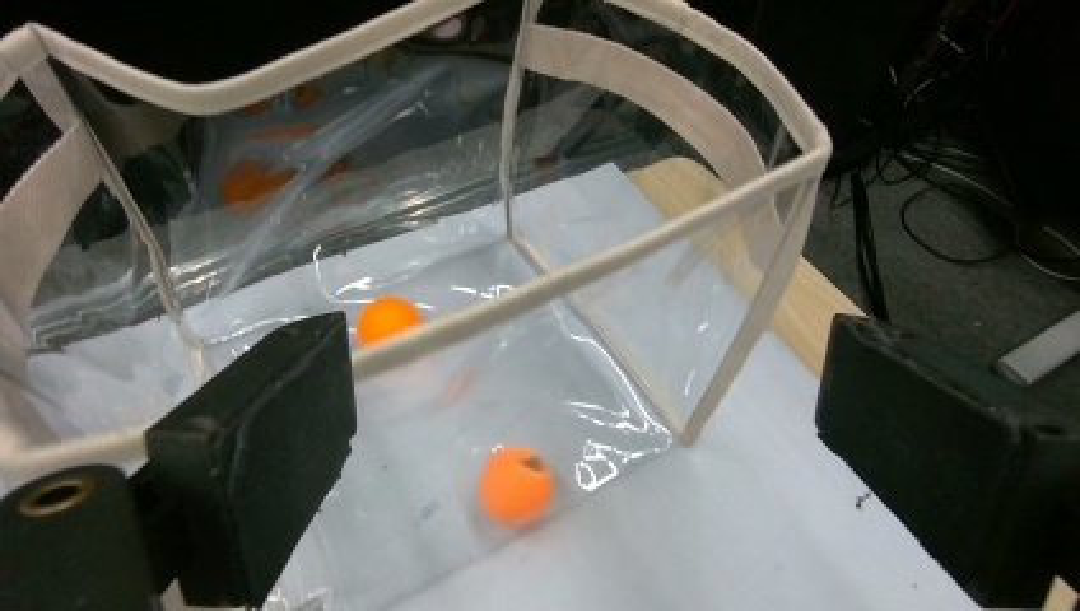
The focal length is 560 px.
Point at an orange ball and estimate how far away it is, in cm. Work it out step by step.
Location: (518, 477)
Edges: (517, 446), (517, 525)
Span in the image = 525 - 446 = 79 px
Real span ≈ 4.3 cm
Distance from the camera = focal length · real span / span in the image = 560 · 4.3 / 79 = 30.5 cm
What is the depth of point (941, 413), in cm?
6.8
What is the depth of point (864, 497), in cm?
32.6
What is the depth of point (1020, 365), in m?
1.140
